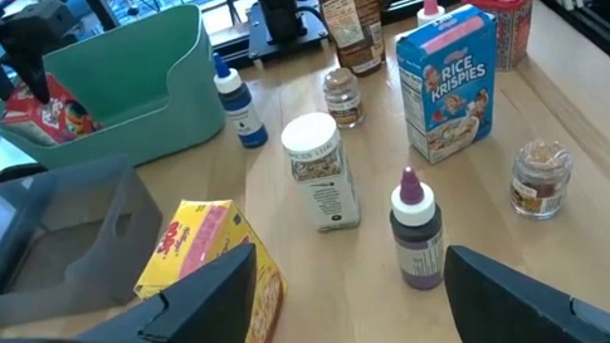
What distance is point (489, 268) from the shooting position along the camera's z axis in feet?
0.284

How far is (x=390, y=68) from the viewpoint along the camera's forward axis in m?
0.551

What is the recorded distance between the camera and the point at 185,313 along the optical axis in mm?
67

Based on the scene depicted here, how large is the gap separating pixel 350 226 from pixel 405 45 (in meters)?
0.166

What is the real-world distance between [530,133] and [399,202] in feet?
0.715

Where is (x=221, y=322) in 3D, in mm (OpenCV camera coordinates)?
(-16, 30, 78)

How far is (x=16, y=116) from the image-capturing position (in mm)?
478

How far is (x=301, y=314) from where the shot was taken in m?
0.334

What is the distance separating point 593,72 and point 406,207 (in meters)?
0.329

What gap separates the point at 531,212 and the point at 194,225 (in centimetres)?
26.7

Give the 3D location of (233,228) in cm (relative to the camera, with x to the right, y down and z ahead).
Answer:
(-4.9, 3.9, 27.6)

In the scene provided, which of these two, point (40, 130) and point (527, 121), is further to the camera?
point (40, 130)

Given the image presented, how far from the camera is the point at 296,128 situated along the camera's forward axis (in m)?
0.331

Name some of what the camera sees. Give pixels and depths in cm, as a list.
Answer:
- yellow box [195,238]: 25.4 cm

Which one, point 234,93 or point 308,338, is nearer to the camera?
point 308,338

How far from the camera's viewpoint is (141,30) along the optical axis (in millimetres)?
603

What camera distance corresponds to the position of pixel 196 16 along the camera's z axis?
588mm
